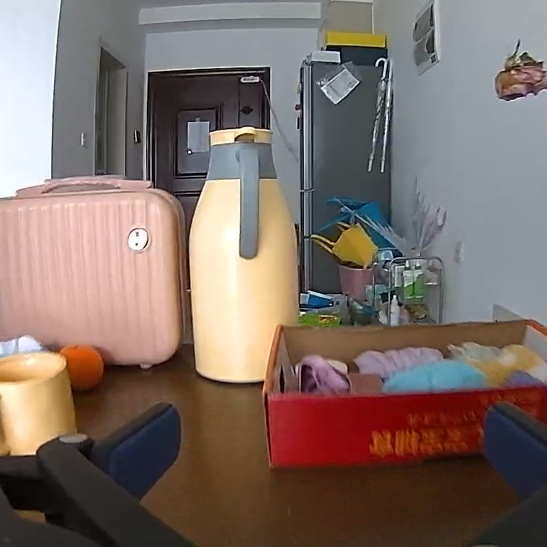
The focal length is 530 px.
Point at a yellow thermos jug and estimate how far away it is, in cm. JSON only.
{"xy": [241, 236], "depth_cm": 56.9}
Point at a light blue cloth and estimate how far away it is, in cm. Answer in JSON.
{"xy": [441, 375], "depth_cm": 46.3}
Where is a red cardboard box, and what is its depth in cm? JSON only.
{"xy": [312, 429], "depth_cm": 41.4}
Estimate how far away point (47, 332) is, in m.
0.611
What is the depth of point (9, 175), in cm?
243.8
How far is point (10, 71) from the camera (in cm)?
234.0
